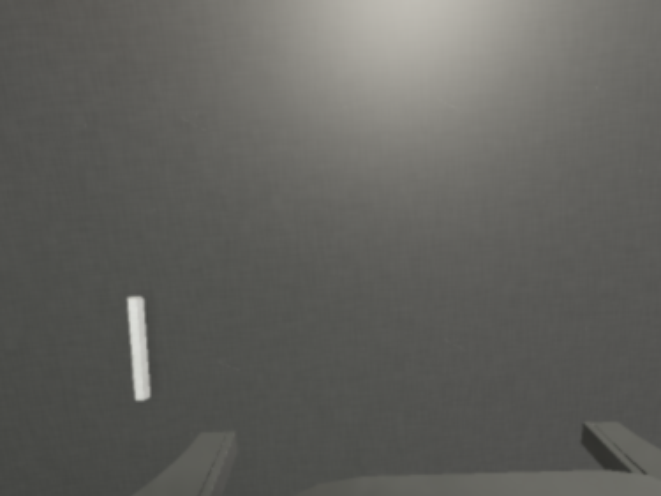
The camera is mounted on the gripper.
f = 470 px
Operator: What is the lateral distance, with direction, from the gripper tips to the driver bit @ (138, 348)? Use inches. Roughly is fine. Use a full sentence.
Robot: The side-to-side move that centers the gripper on the driver bit @ (138, 348) is 6 inches to the left.
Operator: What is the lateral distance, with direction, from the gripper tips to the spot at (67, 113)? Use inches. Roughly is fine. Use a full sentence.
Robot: The side-to-side move that centers the gripper on the spot at (67, 113) is 7 inches to the left.
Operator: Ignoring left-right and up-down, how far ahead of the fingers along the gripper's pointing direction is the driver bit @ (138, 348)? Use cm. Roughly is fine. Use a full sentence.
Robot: Depth-wise, along the approach, the driver bit @ (138, 348) lies in front of the fingers by 19 centimetres.
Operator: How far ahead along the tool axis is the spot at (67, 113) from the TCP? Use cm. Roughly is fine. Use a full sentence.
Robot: Moving straight along its axis, the tool tip reaches the level of the spot at (67, 113) after 19 centimetres.
